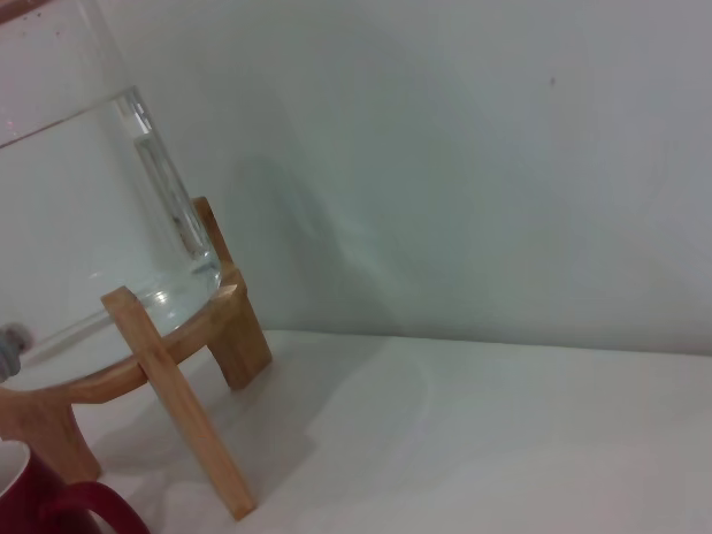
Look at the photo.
Of the point at (705, 153) and the point at (522, 364), which is a longer way from the camera?
[A] the point at (522, 364)
[B] the point at (705, 153)

A

Am I right that the point at (696, 246) is closer to the camera than the point at (583, 515), or not?
[A] No
[B] Yes

A

Which is more close to camera, the point at (666, 63) or the point at (370, 370)?
[A] the point at (370, 370)
[B] the point at (666, 63)

B

Depth to the cup at (32, 511), please.
[A] 1.17 meters
[B] 0.64 meters
[C] 0.34 meters

C

Depth reading at the point at (636, 459)?
[A] 0.15 meters
[B] 0.34 meters

B

